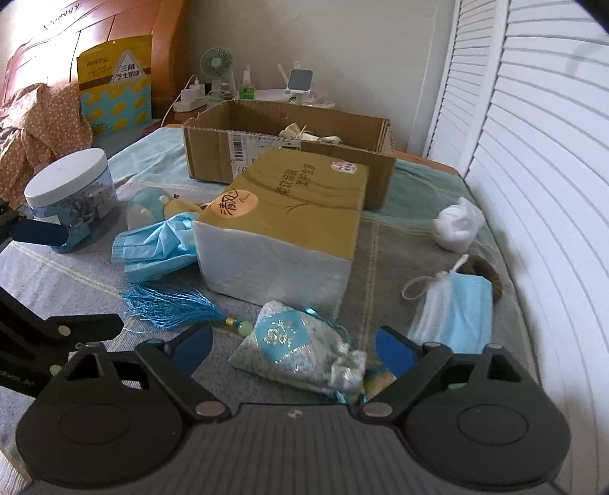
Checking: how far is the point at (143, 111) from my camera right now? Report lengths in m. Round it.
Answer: about 0.74 m
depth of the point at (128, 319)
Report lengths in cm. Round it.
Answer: about 17 cm
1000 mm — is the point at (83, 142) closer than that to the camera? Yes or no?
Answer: yes
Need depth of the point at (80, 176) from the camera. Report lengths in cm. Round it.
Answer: about 19 cm
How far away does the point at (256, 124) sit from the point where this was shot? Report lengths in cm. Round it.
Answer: about 38 cm
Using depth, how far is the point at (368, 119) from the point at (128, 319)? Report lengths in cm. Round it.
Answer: about 36 cm
